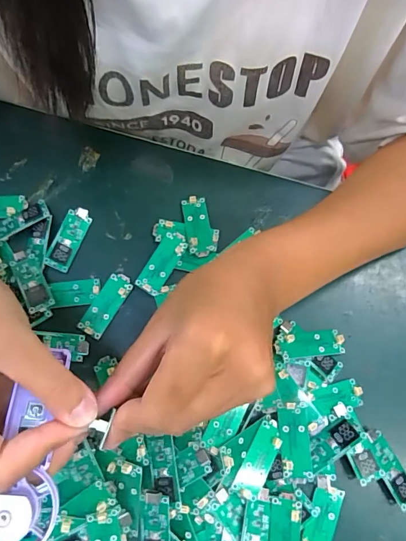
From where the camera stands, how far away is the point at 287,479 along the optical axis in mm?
257

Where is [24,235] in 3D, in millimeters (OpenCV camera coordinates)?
(-142, -27, 306)

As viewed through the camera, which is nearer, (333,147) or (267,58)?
(267,58)

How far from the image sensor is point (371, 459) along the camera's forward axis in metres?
0.264

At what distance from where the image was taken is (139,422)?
0.171 m

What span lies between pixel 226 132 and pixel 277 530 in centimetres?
29.5

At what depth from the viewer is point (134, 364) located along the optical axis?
19.6cm

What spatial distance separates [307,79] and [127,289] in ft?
0.647

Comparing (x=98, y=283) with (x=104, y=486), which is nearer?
(x=104, y=486)

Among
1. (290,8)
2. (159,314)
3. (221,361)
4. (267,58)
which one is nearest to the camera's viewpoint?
(221,361)

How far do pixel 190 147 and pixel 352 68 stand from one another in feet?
0.456

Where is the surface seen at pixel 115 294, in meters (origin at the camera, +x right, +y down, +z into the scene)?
(-0.067, 0.018, 0.294)

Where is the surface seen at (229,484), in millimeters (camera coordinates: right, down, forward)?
(17, 138, 248)

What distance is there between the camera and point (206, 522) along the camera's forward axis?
0.251 meters

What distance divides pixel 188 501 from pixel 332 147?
1.188ft

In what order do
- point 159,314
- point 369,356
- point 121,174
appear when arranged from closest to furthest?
point 159,314 → point 369,356 → point 121,174

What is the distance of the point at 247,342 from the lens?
177mm

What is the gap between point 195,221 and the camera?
1.030 feet

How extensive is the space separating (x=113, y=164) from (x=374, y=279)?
9.01 inches

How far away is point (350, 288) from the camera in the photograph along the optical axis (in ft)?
1.017

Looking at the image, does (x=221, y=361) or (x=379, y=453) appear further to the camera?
(x=379, y=453)

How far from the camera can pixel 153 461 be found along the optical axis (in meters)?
0.249

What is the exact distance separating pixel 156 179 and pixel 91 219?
0.063 meters
